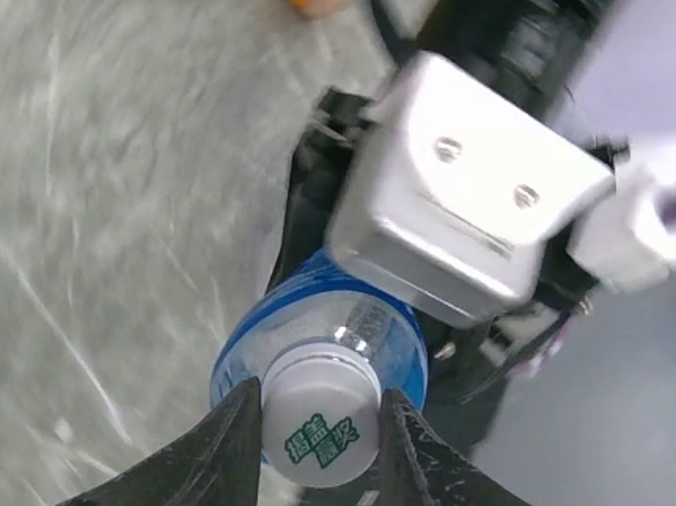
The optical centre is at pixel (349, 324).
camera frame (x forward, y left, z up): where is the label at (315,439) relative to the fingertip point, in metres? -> [-0.007, 0.002, -0.009]
